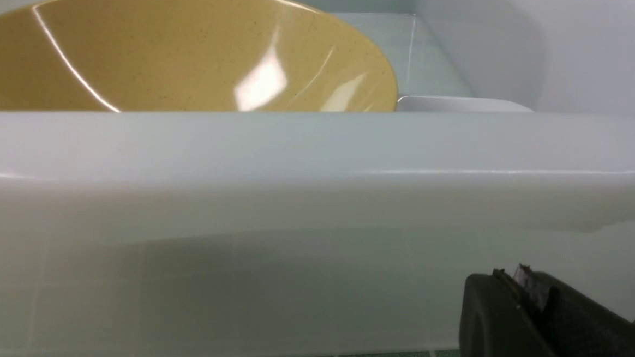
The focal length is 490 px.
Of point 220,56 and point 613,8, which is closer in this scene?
point 613,8

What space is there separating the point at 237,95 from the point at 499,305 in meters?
0.278

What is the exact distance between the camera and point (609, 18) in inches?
11.37

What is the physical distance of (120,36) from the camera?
0.326 meters

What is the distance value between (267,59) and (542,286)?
27.3 centimetres

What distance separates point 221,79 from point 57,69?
100mm

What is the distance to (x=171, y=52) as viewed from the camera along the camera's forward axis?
339 mm

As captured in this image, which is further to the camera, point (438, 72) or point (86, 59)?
point (438, 72)

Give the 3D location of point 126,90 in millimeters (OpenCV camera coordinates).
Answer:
(-127, -58, 332)

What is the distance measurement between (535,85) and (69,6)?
31.8cm

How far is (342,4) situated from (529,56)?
0.281 m

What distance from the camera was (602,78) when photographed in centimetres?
29.4

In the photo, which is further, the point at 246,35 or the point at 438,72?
the point at 438,72

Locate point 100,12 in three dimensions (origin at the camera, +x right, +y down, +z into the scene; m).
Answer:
(-0.138, -0.106, 0.318)

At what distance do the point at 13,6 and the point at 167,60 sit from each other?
0.320 feet

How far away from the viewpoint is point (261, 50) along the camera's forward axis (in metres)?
0.341

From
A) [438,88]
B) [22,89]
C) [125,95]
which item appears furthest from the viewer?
[438,88]

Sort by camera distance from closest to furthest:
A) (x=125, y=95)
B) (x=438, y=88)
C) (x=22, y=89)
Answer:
1. (x=22, y=89)
2. (x=125, y=95)
3. (x=438, y=88)

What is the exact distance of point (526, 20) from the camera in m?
0.372

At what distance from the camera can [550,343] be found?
8.5cm

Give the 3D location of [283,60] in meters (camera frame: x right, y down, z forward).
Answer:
(-0.023, -0.081, 0.337)

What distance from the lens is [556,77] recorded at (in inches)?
13.24

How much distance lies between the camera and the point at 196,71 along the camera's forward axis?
13.53 inches
